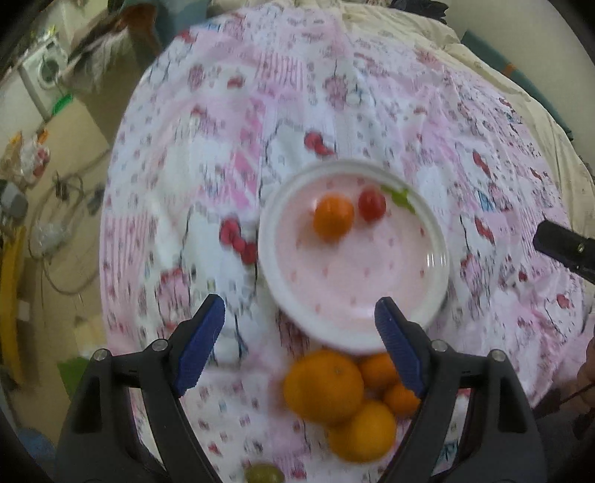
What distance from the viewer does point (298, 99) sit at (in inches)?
11.38

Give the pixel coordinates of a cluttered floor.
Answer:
[55,222]

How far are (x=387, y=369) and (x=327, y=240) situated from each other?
0.441ft

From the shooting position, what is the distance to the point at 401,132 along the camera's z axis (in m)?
0.302

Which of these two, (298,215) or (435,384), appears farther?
(298,215)

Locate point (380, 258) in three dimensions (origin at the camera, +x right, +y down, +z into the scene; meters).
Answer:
(0.086, 0.020, 0.228)

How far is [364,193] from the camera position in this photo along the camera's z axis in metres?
0.227

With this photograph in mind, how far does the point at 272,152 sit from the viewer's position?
24.5 centimetres

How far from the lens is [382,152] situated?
0.885 feet

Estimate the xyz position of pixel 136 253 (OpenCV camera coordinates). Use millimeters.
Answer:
(-169, 16, 195)

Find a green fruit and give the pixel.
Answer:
(264,473)

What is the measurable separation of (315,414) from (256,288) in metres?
0.114

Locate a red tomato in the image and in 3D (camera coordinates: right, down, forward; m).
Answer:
[372,205], at (0.074, -0.033, 0.223)

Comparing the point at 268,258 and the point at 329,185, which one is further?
the point at 329,185

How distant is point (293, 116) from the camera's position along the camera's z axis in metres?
0.274

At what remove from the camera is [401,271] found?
22.4cm

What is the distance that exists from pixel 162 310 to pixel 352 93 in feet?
1.208

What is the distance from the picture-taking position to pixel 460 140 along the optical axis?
12.43 inches

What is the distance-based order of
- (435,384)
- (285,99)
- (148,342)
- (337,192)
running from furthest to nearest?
1. (285,99)
2. (337,192)
3. (148,342)
4. (435,384)

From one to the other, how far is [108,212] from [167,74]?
0.664 feet
